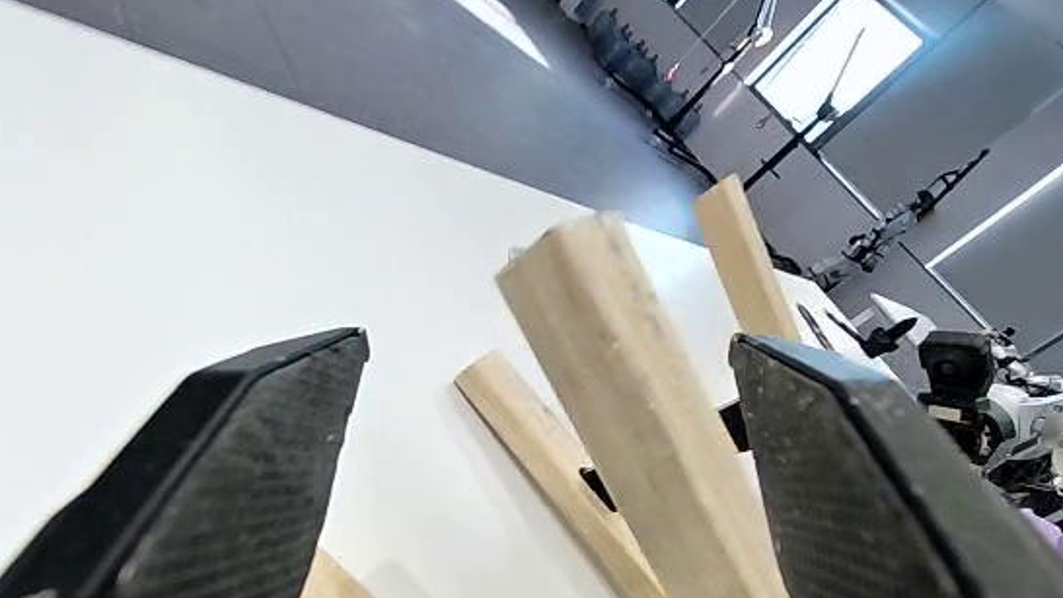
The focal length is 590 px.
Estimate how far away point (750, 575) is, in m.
0.114
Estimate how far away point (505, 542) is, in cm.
31.1
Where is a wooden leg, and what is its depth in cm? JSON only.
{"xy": [583, 299], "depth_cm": 10.5}
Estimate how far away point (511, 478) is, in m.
0.344
